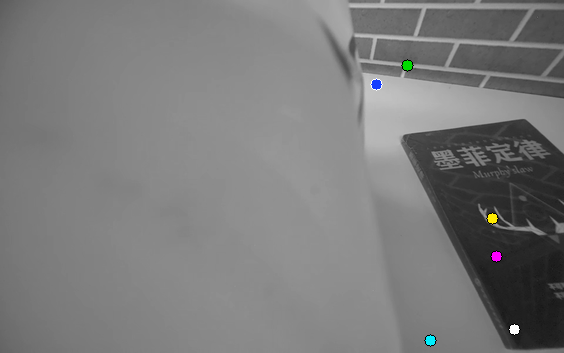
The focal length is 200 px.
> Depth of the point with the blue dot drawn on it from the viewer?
The depth is 362 millimetres.
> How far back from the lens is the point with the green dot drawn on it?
It's roughly 354 millimetres from the lens.
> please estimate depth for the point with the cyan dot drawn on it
I'd say 154 millimetres.
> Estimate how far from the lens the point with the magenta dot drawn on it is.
The depth is 171 millimetres.
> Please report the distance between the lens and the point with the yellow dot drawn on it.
Approximately 188 millimetres.
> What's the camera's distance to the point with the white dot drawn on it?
Depth: 146 millimetres.
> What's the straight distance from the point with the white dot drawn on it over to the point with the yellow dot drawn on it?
roughly 87 millimetres
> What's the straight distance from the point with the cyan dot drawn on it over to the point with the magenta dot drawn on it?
Around 90 millimetres, point to point.
